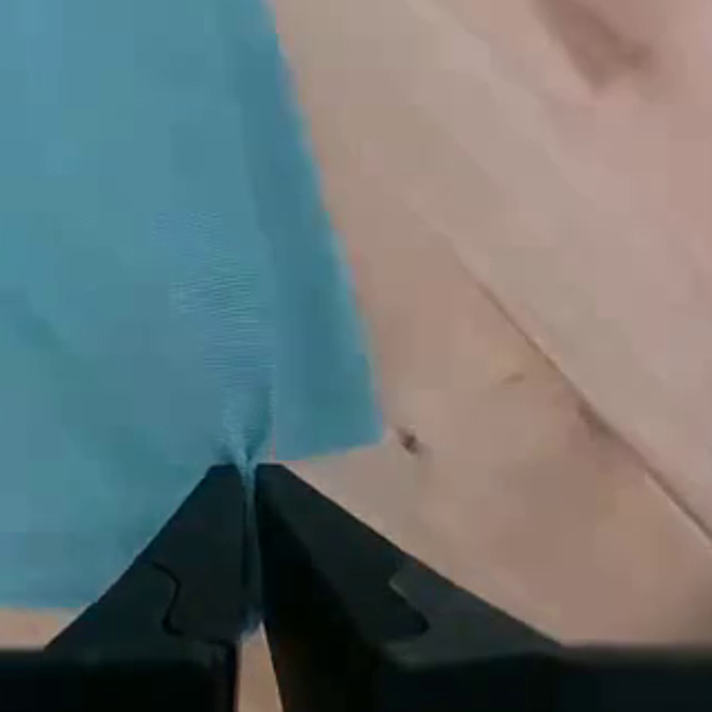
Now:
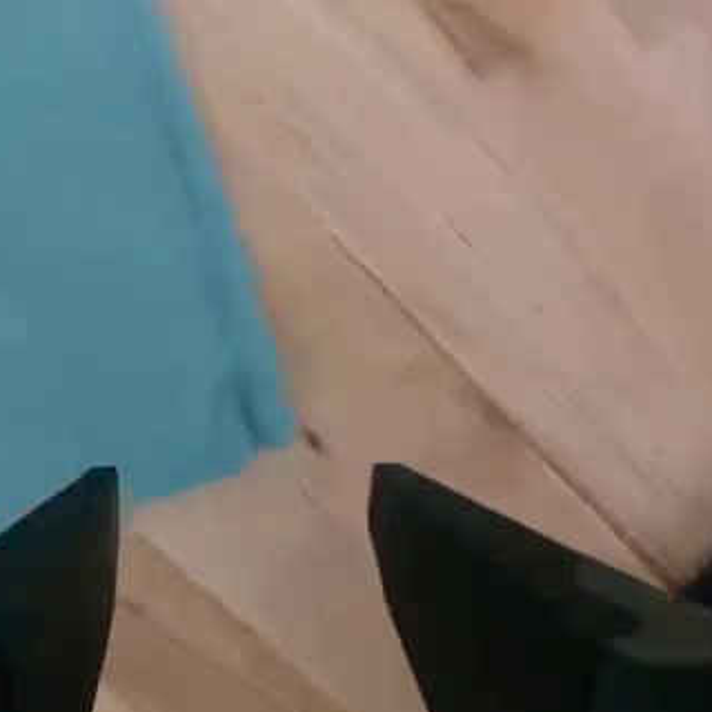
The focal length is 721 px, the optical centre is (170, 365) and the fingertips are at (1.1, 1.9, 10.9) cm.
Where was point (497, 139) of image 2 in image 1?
[611, 146]
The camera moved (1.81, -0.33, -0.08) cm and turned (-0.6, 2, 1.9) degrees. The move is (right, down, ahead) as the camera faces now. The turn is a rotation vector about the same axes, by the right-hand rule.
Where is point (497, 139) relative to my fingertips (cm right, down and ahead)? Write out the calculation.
Match in image 1: (611, 146)
Lens distortion: small
With the camera's turn undone = (611, 146) rotated by (0.6, -2, -1.9) degrees = (571, 128)
Disparity in x = 571 - 497 = 74 px
Pixels from centre = 571 - 170 = 401 px
Depth = (focal length · move right - pixels from centre · move ahead) / disparity = (721 · 1.81 - 401 · (-0.08)) / 74 = (1305.01 - (-32.08)) / 74 = 1337.09 / 74 = 18.1 cm
Right of the camera = (x - centre x) · depth / focal length = (497 - 170) · 18.1 / 721 = 8.2 cm
Down from the camera = (y - centre y) · depth / focal length = (139 - 365) · 18.1 / 721 = -5.7 cm
From the fingertips = (right, down, depth) - fingertips = (8.2, -5.7, 18.1) - (1.1, 1.9, 10.9) = (7.1, -7.6, 7.2) cm
Would the fingertips close on that exact spot? no
